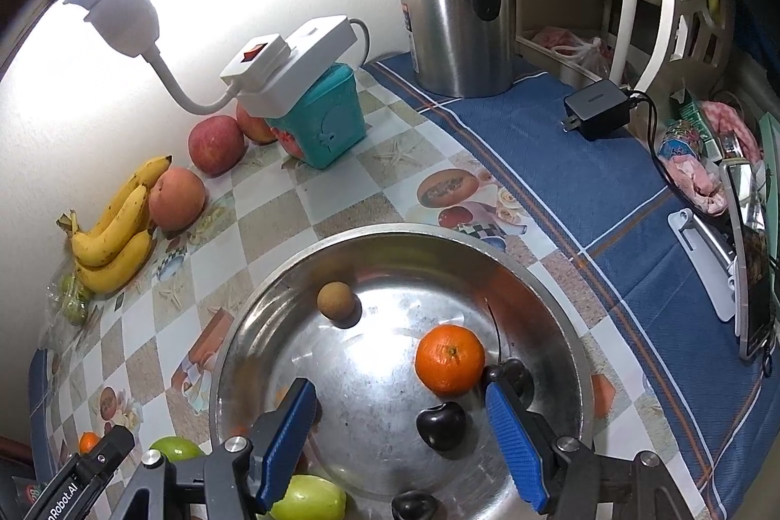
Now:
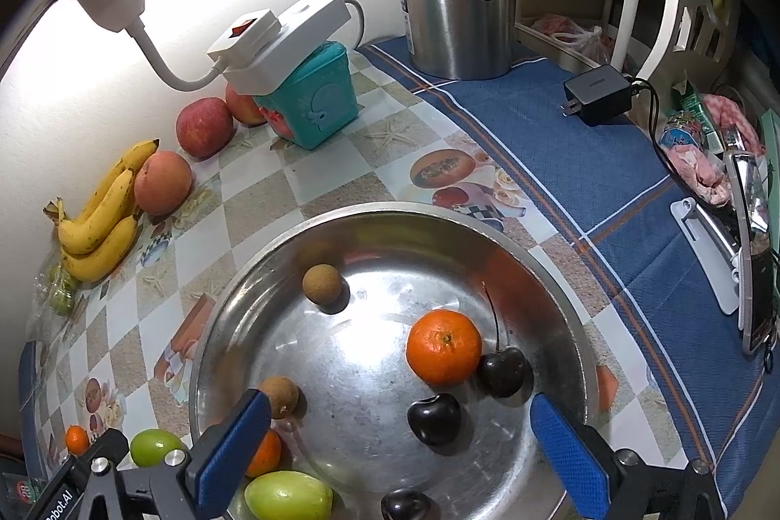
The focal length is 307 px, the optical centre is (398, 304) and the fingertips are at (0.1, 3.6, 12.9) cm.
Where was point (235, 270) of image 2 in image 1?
[252, 286]
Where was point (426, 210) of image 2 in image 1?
[432, 231]
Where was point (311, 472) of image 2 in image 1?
[326, 476]
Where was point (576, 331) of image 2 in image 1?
[573, 343]
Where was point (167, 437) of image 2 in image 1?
[185, 444]
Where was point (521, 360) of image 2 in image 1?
[522, 371]
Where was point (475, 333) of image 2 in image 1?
[478, 346]
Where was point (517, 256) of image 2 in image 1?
[517, 273]
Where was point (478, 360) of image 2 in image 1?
[482, 371]
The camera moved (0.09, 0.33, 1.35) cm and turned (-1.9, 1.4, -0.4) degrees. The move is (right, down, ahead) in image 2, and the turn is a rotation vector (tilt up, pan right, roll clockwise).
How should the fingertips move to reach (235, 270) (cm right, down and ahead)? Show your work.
Same point in image 1: (252, 286)
Lens distortion: too large to triangulate
Estimated depth ≈ 21.4 cm
Right of the camera ≈ -12.6 cm
Down from the camera ≈ -2.7 cm
From the fingertips = (right, down, depth) − fingertips = (-12.6, -2.7, 21.4) − (0.1, 3.6, 12.9) = (-12.7, -6.3, 8.5) cm
Between the fingers? no
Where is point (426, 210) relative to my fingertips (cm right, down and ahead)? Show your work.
Same point in image 1: (432, 231)
Lens distortion: too large to triangulate
Estimated depth ≈ 16.9 cm
Right of the camera ≈ 1.6 cm
Down from the camera ≈ -5.4 cm
From the fingertips = (right, down, depth) − fingertips = (1.6, -5.4, 16.9) − (0.1, 3.6, 12.9) = (1.5, -9.0, 4.0) cm
Between the fingers? no
